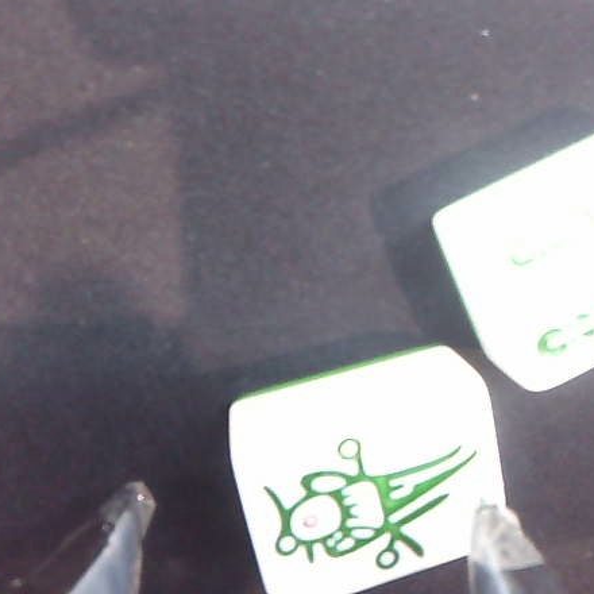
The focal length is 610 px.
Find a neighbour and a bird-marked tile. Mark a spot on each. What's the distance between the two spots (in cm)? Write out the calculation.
Neighbour: at (587, 249), depth ≈ 10.2 cm
Bird-marked tile: at (366, 485), depth ≈ 10.2 cm
Offset in the image plane ≈ 5.4 cm
Depth offset = 10.2 - 10.2 = 0.0 cm
Total distance = √(offset in the image plane² + depth offset²) = √(5.4² + 0.0²) = 5.4 cm
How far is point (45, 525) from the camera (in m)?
0.113
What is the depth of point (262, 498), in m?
0.099
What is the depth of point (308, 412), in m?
0.102
